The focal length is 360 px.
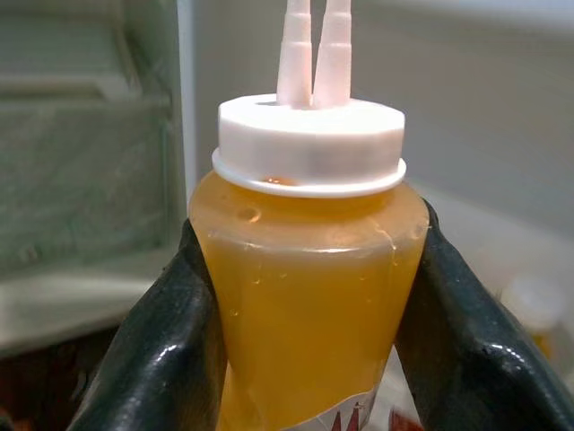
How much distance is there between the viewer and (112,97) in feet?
1.227

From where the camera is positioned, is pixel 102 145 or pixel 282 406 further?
pixel 102 145

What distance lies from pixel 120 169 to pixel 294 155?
1.395 feet

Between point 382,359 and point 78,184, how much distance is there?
0.438 meters

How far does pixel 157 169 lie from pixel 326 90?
0.419 meters

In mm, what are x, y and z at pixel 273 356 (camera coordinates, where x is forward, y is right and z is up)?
(67, -2, -27)

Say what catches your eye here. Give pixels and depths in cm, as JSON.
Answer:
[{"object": "white twin-nozzle cap", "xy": [311, 143], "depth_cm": 5.6}]

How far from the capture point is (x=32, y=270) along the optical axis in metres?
0.439

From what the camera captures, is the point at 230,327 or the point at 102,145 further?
the point at 102,145

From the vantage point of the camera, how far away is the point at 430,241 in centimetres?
6.9

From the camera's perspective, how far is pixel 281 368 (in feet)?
0.226

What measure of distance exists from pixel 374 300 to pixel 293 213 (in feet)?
0.069

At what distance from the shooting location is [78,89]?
356 mm

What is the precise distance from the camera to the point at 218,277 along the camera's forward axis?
63 mm

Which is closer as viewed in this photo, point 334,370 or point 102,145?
point 334,370

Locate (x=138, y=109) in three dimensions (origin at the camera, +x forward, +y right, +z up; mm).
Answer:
(391, -160, 111)

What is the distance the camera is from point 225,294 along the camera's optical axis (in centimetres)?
6.4

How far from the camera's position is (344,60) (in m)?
0.061
